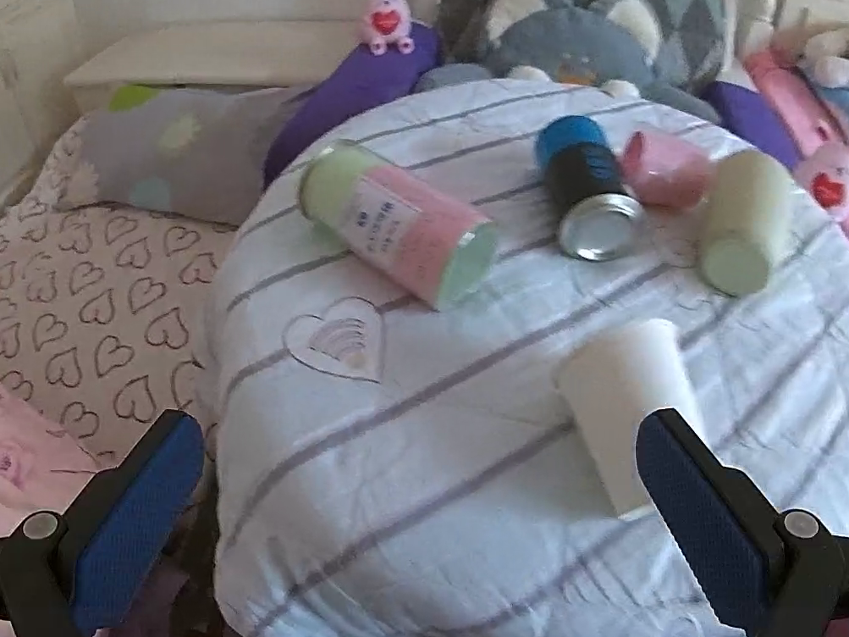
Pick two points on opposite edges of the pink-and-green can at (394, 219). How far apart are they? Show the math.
Physical span ≈ 6.2 cm
Endpoints: (365, 261), (422, 181)
Span in pixels = √((422 − 365)² + (261 − 181)²) = 98 px
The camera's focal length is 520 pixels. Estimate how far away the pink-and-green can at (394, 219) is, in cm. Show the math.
Distance = focal length × physical span ÷ span in pixels = 520 × 6.2 ÷ 98 = 32.9 cm
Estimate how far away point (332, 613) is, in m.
0.26
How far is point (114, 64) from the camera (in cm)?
128.6
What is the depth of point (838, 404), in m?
0.26
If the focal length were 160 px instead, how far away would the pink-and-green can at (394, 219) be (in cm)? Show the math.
Distance = focal length × physical span ÷ span in pixels = 160 × 6.2 ÷ 98 = 10.1 cm
